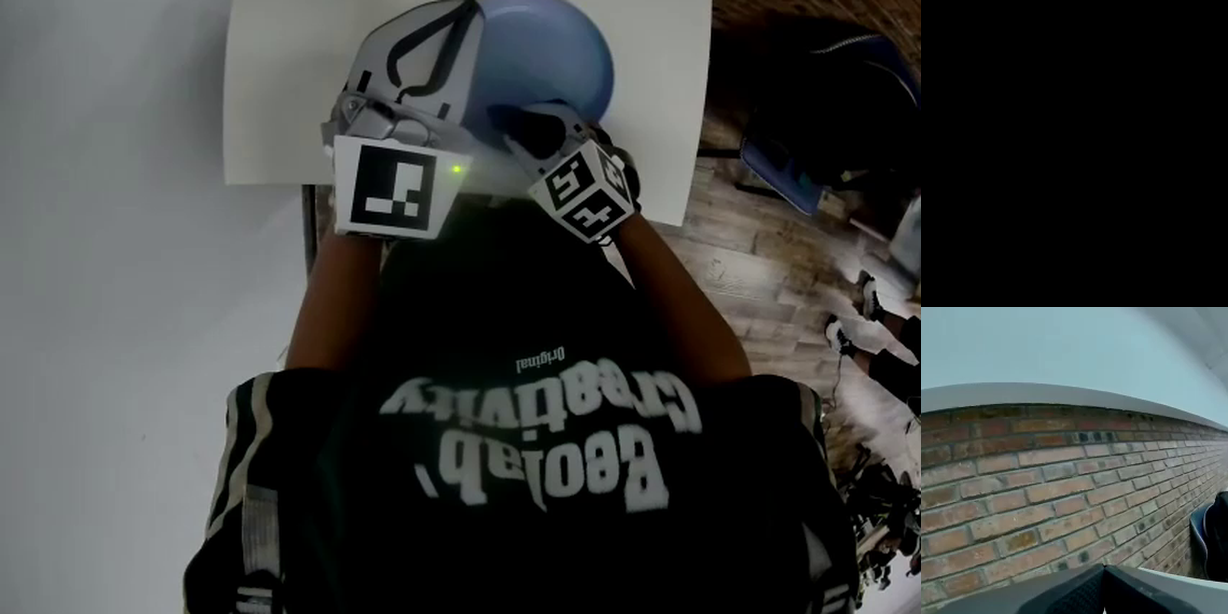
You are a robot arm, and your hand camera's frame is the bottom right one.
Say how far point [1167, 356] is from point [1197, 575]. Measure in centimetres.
160.7
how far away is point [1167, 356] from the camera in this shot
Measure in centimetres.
108.4
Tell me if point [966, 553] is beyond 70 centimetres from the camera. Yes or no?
no
